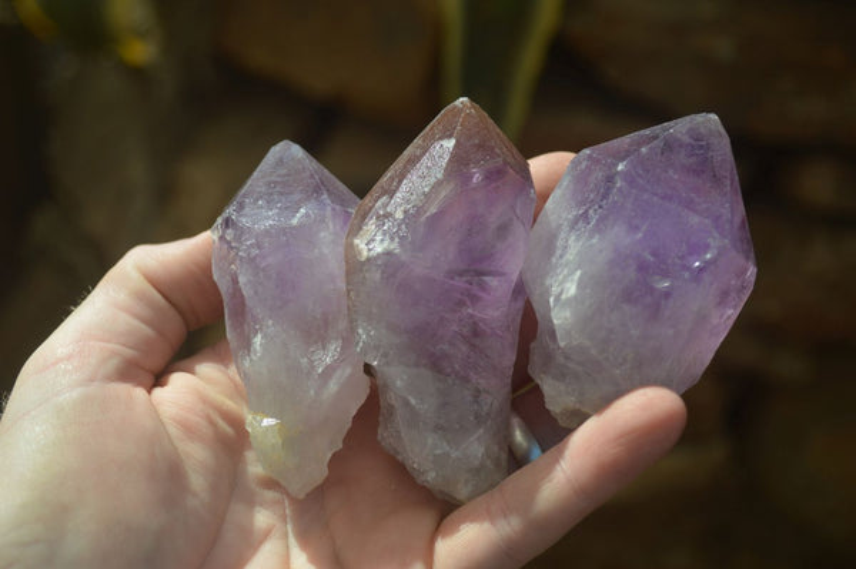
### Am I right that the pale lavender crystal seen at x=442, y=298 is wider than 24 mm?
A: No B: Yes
B

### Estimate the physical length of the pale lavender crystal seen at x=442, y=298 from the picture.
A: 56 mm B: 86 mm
B

